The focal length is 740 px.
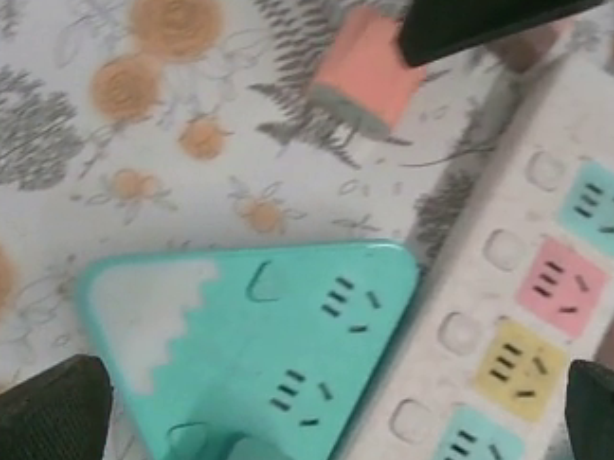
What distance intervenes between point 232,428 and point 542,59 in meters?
0.236

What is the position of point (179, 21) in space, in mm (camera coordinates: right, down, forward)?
(-57, -93, 342)

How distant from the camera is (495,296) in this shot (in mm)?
313

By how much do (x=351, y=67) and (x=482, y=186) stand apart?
78mm

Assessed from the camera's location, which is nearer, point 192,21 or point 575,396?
point 575,396

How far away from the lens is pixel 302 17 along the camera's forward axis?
1.160 ft

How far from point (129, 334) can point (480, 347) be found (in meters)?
0.143

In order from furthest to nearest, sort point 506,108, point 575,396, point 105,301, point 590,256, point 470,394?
point 506,108 → point 590,256 → point 470,394 → point 105,301 → point 575,396

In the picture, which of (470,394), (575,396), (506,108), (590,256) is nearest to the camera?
(575,396)

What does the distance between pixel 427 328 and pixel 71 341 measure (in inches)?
5.81

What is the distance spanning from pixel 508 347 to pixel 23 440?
23.9 cm

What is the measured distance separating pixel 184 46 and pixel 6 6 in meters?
0.077

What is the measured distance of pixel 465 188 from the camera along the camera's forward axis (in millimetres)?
353

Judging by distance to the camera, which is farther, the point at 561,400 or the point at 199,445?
the point at 561,400

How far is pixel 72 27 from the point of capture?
333 millimetres

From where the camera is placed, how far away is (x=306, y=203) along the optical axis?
0.337 m

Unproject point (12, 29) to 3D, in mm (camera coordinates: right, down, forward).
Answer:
(-126, -86, 328)

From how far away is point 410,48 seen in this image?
280mm

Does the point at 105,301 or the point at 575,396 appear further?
the point at 105,301

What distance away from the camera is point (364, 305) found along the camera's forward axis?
0.299m

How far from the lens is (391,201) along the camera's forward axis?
0.345 metres

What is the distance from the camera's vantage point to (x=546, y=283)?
31.8 centimetres

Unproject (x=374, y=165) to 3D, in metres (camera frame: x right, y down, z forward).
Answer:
(0.031, -0.029, 0.346)
